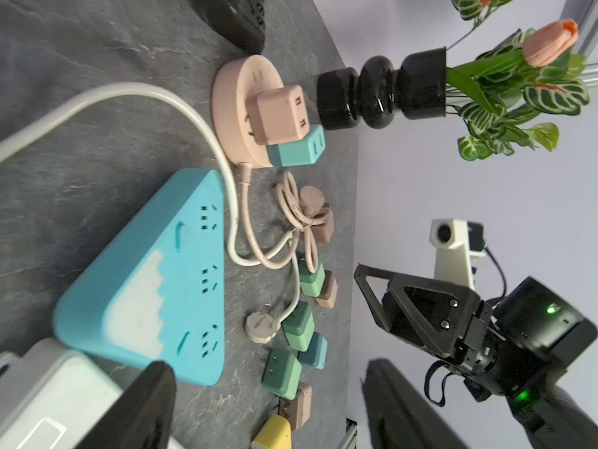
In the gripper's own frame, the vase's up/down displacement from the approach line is 0.02 m up.
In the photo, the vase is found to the right of the gripper.
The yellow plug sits 0.29 m from the gripper's fingertips.
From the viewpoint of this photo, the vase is 0.45 m away.
